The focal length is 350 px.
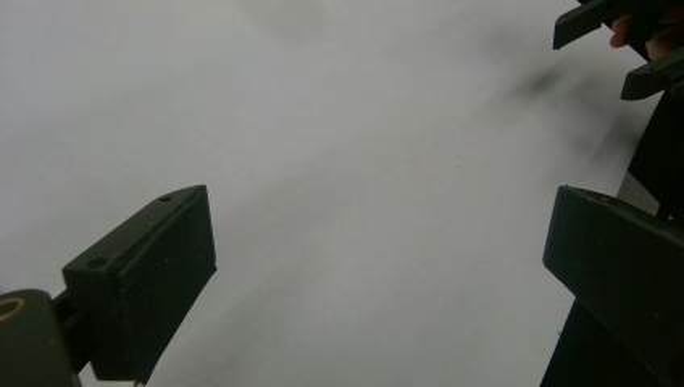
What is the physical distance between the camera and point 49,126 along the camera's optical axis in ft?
0.551

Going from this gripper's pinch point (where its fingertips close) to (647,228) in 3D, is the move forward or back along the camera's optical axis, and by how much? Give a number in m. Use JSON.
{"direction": "back", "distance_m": 0.044}

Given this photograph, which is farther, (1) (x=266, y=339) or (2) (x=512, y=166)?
(2) (x=512, y=166)

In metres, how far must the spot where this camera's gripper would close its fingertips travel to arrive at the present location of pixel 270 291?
0.086

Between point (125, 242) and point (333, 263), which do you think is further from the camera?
point (333, 263)

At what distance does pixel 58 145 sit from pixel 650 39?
0.404 m

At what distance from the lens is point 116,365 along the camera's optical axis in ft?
0.205

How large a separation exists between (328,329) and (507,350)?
0.108 meters

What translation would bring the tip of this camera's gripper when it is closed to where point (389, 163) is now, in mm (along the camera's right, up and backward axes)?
(21, 21, -116)

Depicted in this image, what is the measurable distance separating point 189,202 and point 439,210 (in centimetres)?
17.3

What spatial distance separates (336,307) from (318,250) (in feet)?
0.099

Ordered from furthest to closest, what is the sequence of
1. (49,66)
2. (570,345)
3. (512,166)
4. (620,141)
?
(620,141) > (512,166) > (570,345) > (49,66)

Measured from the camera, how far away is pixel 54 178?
0.159m

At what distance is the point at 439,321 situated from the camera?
0.193 m

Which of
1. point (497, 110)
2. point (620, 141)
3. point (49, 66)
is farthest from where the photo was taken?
point (620, 141)

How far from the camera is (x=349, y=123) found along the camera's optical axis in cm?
23.0

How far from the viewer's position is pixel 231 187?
185mm

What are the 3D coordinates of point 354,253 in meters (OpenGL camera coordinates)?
(0.006, -0.033, -0.193)

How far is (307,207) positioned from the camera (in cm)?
19.5

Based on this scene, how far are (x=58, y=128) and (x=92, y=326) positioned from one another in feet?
0.505

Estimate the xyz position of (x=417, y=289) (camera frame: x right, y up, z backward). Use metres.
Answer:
(0.042, -0.054, -0.196)

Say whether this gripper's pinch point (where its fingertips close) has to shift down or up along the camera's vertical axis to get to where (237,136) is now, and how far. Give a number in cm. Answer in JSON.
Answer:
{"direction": "up", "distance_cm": 3.5}

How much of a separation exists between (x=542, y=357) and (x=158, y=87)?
0.887ft

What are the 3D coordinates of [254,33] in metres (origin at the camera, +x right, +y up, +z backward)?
(-0.059, 0.108, -0.234)

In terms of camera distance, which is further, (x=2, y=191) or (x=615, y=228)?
(x=2, y=191)

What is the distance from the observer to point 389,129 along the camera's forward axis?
240 mm

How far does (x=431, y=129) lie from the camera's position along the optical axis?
25.3cm
